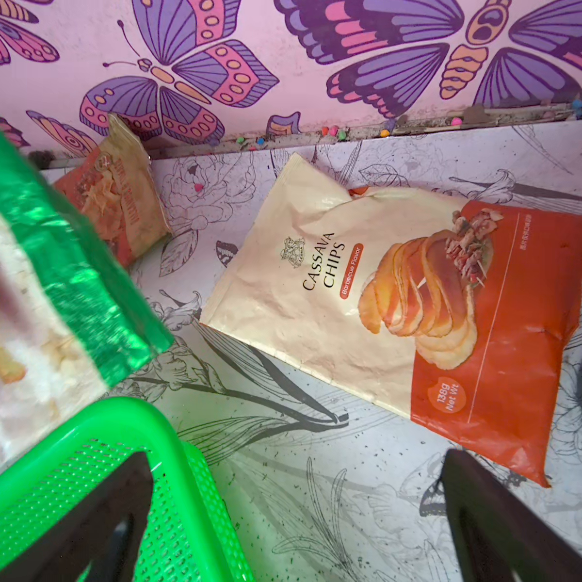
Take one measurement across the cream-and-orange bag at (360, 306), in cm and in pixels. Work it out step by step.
Physical size ≈ 28.4 cm
Endpoints: (221, 278), (562, 349)
Size in the image = √((562 - 221)² + (349 - 278)²) = 348 px
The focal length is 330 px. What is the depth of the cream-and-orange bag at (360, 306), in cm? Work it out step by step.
Distance from the camera = focal length × physical size / size in the image = 330 × 28.4 / 348 = 26.9 cm
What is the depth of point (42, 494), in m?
0.264
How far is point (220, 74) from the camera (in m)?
0.363
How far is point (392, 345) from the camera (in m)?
0.277
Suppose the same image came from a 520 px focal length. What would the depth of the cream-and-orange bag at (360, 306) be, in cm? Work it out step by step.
Distance from the camera = focal length × physical size / size in the image = 520 × 28.4 / 348 = 42.4 cm
